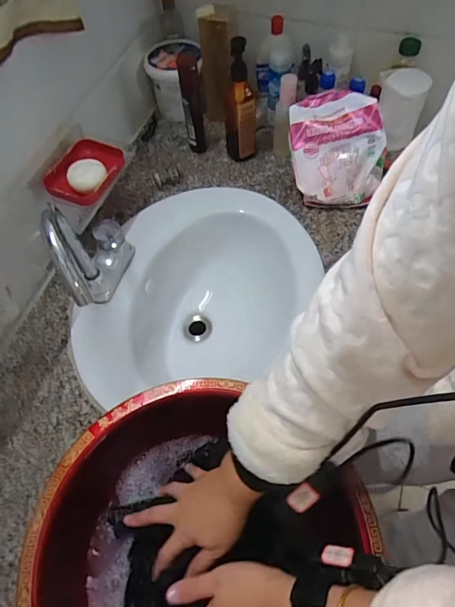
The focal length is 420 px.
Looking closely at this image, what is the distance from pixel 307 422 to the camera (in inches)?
13.73

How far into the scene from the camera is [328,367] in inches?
12.24

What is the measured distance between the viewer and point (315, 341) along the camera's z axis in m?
0.318

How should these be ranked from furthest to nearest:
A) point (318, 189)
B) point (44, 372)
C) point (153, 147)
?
point (153, 147) → point (318, 189) → point (44, 372)

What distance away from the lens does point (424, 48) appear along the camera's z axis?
2.822ft

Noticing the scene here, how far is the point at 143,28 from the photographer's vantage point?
0.992 metres

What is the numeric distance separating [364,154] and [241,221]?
26.9 cm

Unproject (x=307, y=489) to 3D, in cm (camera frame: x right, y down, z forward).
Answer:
(7.6, 17.8, 40.3)

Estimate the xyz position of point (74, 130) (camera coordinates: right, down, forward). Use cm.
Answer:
(-29.0, -32.8, 79.8)

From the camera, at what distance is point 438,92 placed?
2.768 ft

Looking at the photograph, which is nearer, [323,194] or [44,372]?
[44,372]

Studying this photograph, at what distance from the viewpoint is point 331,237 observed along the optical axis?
81.9 cm

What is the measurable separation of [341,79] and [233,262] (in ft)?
1.549

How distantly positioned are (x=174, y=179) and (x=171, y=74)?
0.816 feet

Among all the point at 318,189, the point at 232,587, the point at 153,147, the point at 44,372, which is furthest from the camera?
the point at 153,147

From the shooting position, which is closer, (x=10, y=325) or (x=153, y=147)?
(x=10, y=325)

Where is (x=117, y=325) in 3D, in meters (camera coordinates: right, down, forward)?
(-0.202, 0.040, 0.776)

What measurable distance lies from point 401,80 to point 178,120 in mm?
520

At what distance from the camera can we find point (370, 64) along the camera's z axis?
912mm

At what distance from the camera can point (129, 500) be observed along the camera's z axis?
1.826 ft

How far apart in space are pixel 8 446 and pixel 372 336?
0.583 metres

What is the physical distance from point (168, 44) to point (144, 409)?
91.0cm

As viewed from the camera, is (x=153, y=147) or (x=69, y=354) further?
(x=153, y=147)
